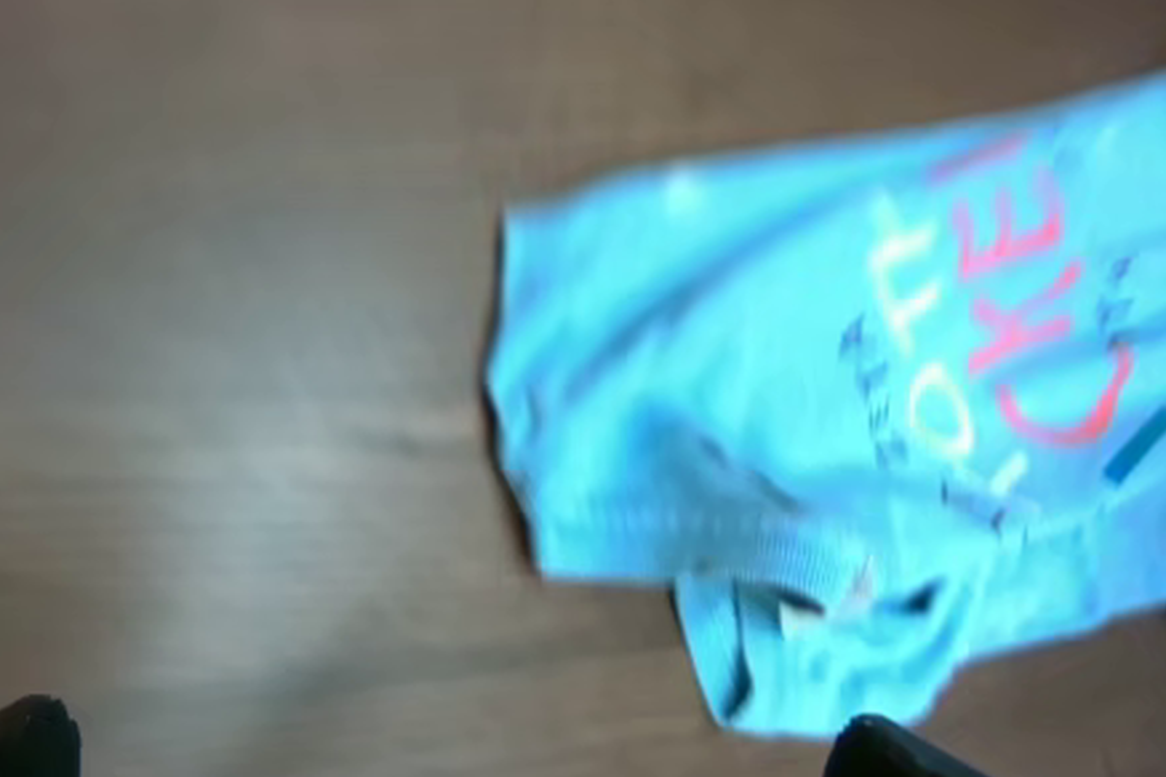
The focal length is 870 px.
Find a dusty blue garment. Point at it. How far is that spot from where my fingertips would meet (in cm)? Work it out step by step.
Where the fingertips would meet: pixel (450, 747), depth ≈ 9.5 cm
Dusty blue garment: pixel (897, 372), depth ≈ 30.9 cm
Forward = object depth − fingertip depth = 30.9 − 9.5 = 21.4 cm
Right of the fingertips ≈ 15.8 cm
Down from the fingertips ≈ -5.8 cm
Straight-line distance = √(forward² + right² + down²) = √(21.4² + 15.8² + (-5.8)²) = 27.2 cm
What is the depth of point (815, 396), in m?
0.299
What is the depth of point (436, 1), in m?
0.262
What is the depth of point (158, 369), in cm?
22.2
